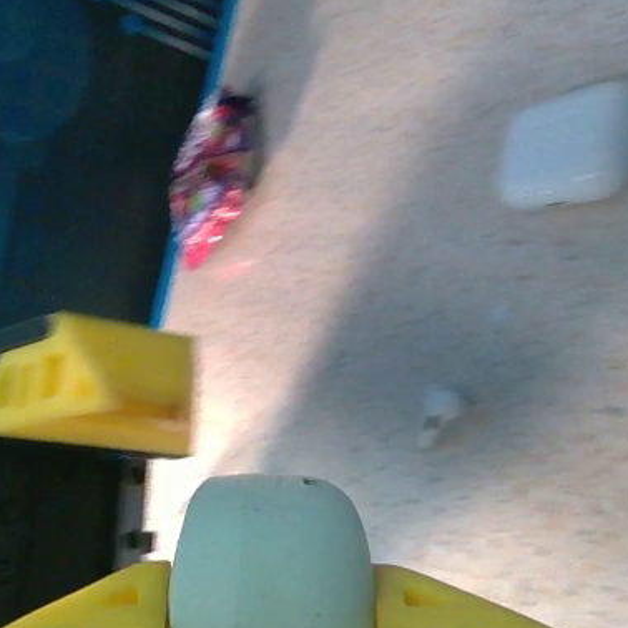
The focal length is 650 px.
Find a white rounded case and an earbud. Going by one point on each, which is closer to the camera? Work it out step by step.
White rounded case: pixel (570, 142), depth ~ 24.9 cm
Earbud: pixel (442, 414), depth ~ 29.6 cm
Depths: 24.9 < 29.6
Closer to the camera: white rounded case
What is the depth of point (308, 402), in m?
0.418
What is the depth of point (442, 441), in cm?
30.9
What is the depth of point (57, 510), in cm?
18.4
